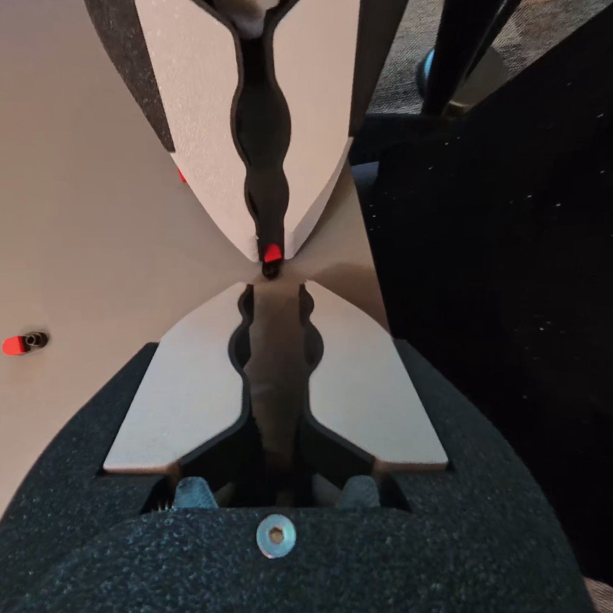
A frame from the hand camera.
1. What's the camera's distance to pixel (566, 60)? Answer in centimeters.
19.0 cm, roughly.
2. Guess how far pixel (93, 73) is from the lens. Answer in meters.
Maybe 0.161 m.
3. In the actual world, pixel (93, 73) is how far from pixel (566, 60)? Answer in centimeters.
The distance is about 25.0 cm.
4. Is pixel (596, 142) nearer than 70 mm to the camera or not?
No.
